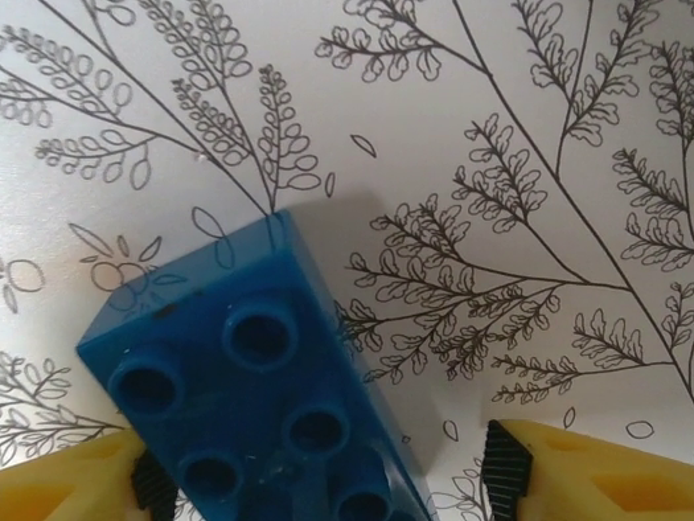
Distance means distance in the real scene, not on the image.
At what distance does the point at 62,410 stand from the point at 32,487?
2.3 cm

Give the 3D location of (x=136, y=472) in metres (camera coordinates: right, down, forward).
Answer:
(-0.031, 0.031, 0.075)

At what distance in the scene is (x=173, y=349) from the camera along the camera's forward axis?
67 mm

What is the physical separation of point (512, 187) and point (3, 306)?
85 mm

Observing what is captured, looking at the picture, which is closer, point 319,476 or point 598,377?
point 319,476

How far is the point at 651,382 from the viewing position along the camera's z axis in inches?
4.07

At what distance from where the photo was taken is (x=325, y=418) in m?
0.074

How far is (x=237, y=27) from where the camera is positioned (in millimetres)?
71

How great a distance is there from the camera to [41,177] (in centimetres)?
7.5

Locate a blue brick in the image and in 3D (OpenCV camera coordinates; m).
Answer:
[270, 423], at (-0.011, 0.023, 0.073)

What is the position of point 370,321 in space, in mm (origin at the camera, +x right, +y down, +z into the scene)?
(4, 11, 91)

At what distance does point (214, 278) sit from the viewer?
6.6cm

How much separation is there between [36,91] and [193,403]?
0.049 meters

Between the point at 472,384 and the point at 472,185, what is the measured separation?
0.126 feet

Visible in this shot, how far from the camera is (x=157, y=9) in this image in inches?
2.71

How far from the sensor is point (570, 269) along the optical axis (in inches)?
3.61

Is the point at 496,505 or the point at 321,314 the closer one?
the point at 321,314

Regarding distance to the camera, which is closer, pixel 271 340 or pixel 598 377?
pixel 271 340
